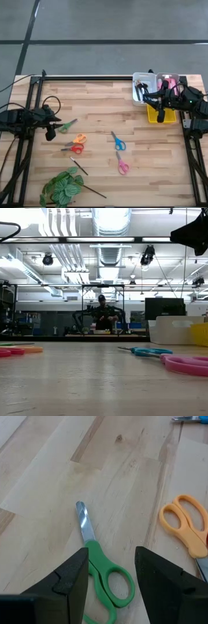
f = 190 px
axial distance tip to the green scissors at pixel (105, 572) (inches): 2
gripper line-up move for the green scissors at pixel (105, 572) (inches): 0 to the left / 2 down
